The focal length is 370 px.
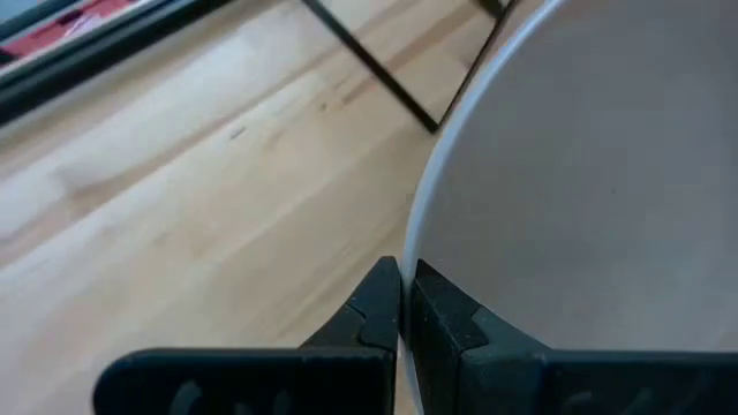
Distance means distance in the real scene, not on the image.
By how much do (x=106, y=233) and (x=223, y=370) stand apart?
291 mm

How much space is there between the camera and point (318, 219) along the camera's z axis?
0.943 ft

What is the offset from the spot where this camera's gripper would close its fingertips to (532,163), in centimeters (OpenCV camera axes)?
(3.9, -3.4, 0.5)

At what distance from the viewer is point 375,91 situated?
0.324 m

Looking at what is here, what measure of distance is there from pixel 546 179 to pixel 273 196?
0.214m

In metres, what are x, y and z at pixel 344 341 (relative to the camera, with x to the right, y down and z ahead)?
(-0.004, 0.021, 0.060)

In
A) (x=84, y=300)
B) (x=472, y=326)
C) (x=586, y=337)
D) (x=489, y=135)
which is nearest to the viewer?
(x=472, y=326)

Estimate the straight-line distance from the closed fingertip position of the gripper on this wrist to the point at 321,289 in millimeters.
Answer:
175

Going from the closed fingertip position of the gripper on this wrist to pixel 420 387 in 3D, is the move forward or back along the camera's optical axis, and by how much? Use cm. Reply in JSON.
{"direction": "back", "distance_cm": 2.4}

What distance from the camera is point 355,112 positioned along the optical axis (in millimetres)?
316

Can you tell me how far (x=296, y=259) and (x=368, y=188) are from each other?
3.10 inches

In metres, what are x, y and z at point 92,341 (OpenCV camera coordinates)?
(-0.185, 0.087, 0.246)

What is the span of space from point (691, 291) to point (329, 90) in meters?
0.272

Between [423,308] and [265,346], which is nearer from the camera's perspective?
[423,308]

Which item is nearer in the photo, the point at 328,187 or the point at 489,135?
the point at 489,135

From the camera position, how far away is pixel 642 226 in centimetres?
13.6

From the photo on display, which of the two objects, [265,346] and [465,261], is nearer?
[465,261]

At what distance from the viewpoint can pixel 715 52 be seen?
0.396 feet

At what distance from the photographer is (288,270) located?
0.900ft

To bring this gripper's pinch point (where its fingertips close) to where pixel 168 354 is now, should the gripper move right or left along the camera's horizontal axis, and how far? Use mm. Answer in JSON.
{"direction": "left", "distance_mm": 29}

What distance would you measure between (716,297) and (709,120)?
0.246 ft

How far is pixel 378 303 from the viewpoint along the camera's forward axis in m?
0.075

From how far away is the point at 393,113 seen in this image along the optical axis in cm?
32.0

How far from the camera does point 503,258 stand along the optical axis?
12.0cm

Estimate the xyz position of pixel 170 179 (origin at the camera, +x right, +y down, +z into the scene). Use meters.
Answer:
(-0.152, -0.024, 0.281)

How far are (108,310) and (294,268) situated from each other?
12.7 cm

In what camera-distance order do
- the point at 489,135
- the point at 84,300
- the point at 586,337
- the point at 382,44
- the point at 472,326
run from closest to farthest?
the point at 472,326 < the point at 489,135 < the point at 586,337 < the point at 84,300 < the point at 382,44
